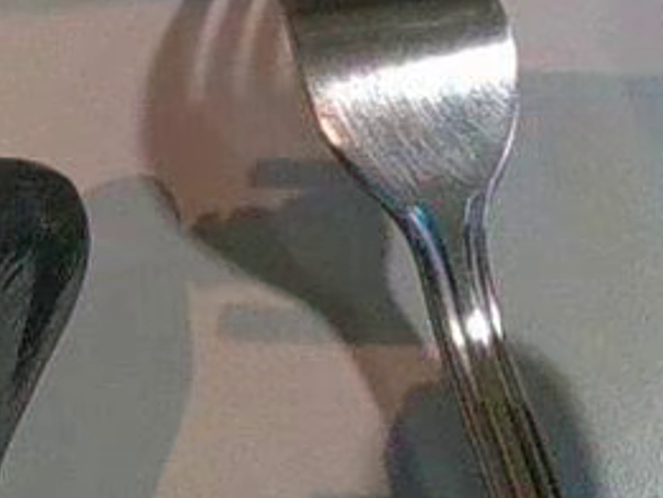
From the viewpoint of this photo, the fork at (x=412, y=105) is 12 centimeters away.
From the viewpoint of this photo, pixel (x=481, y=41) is 12 centimeters away.
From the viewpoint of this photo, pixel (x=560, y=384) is 13 centimeters away.
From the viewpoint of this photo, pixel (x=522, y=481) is 11 centimeters away.
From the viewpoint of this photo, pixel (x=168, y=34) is 15 centimeters away.
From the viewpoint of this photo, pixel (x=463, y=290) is 12 centimeters away.
